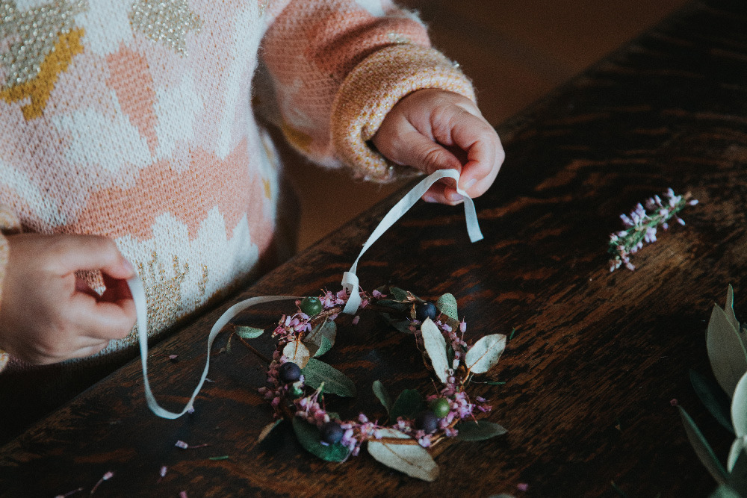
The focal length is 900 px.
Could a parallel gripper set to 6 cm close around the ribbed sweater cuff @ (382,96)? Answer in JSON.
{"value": false}
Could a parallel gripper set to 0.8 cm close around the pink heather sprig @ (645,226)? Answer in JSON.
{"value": false}
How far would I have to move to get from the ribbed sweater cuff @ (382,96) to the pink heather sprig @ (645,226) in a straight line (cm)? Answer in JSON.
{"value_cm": 15}
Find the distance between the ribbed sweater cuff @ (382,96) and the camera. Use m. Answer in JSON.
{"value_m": 0.47}
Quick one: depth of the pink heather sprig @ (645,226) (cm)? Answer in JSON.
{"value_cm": 45}
